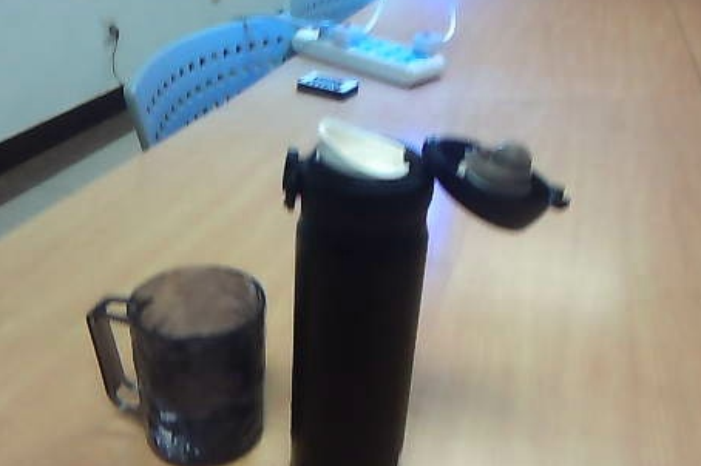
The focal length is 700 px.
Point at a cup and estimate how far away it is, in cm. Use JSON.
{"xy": [195, 320], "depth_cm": 43.1}
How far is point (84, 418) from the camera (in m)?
0.445
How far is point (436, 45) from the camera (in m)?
1.167
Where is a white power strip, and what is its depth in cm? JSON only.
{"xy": [388, 60], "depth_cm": 113.5}
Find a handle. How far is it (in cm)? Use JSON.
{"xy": [99, 318], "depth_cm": 41.4}
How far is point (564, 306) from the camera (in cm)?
58.5
